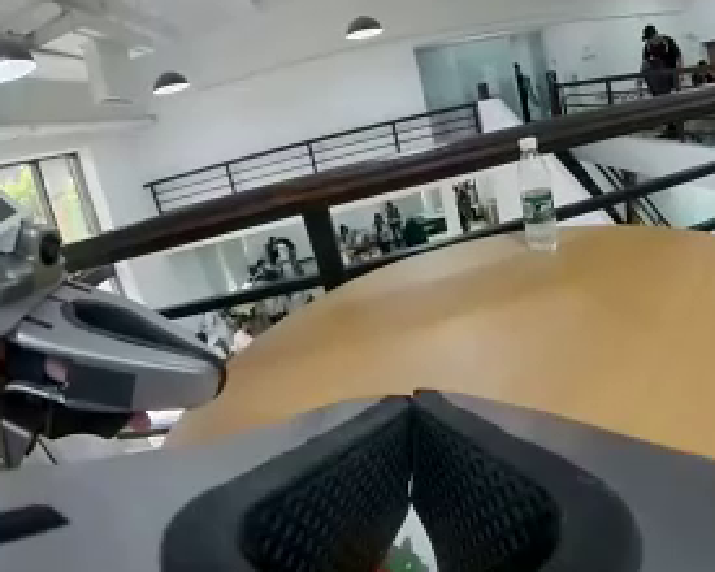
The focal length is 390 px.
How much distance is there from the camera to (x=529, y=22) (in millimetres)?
4810

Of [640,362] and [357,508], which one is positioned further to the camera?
[640,362]

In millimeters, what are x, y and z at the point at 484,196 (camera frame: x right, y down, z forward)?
(1697, -1172, 4968)

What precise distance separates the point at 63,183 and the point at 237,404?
6019mm

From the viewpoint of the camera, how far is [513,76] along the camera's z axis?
204.73 inches

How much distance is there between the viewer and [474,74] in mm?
5226

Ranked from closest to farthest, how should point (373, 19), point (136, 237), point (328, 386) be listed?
point (328, 386), point (136, 237), point (373, 19)

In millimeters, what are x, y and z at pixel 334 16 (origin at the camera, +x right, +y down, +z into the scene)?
(-467, -3958, 5020)

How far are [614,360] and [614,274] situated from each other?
0.729 ft

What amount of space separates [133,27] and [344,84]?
3110 mm

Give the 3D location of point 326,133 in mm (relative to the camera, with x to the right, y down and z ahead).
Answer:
(-516, -2268, 5658)

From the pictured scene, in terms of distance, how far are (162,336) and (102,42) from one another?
177.29 inches

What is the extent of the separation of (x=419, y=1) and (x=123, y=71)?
421.4cm

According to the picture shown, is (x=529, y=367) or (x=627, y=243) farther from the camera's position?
(x=627, y=243)

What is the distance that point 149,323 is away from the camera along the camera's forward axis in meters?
0.235

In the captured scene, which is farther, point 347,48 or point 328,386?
point 347,48

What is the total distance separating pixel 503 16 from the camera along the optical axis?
4827mm

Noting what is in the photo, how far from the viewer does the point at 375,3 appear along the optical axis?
4.906 metres

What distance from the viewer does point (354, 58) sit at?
5.242 meters

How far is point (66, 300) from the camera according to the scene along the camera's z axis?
21.0 centimetres

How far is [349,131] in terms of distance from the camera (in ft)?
18.302

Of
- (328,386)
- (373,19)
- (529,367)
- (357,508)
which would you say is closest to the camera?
(357,508)

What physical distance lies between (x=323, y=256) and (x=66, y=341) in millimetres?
765
